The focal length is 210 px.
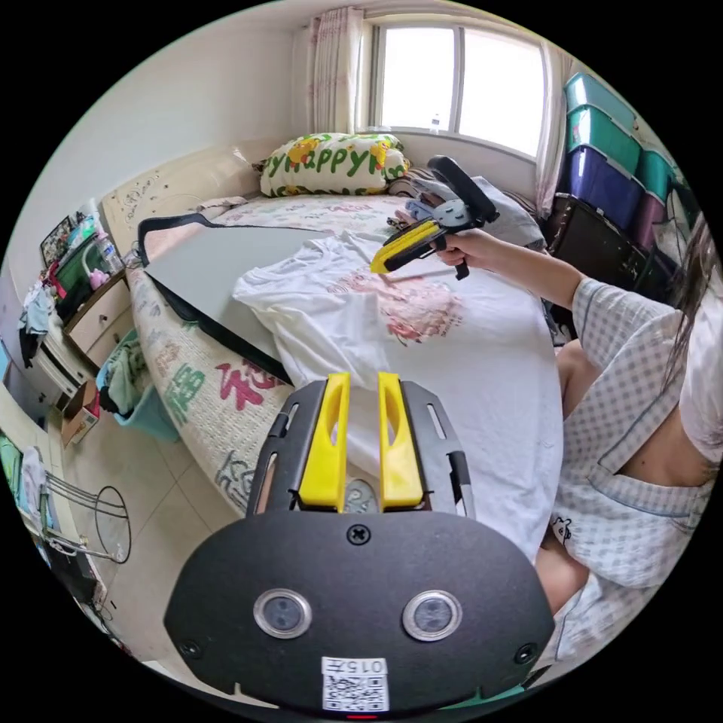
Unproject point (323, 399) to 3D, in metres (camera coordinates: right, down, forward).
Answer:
(-0.020, 0.015, 0.100)

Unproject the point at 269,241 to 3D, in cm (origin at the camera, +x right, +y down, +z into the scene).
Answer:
(-29.6, -39.5, 54.7)

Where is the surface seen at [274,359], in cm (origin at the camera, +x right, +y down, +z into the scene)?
(-12.6, -1.3, 27.7)

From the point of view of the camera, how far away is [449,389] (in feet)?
0.798

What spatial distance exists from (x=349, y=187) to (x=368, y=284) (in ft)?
4.080

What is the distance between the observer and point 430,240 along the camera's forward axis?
228 millimetres

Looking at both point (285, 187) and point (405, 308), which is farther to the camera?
point (285, 187)

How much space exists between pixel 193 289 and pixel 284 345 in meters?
0.370

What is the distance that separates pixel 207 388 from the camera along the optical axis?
258 mm

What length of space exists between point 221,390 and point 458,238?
0.390m

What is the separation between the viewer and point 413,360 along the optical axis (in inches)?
10.59

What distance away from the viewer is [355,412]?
227 mm

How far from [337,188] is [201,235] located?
2.947 feet

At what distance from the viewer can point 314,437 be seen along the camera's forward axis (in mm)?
80

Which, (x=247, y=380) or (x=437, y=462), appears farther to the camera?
(x=247, y=380)

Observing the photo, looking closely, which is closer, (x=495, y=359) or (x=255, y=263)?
(x=495, y=359)

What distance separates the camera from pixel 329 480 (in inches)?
2.55

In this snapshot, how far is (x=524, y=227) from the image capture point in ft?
1.364

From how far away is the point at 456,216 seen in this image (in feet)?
0.736

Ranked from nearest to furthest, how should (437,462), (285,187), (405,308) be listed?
(437,462), (405,308), (285,187)

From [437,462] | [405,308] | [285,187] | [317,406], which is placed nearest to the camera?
[437,462]

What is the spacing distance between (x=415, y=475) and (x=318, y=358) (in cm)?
22.5

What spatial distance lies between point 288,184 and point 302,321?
1.541 m
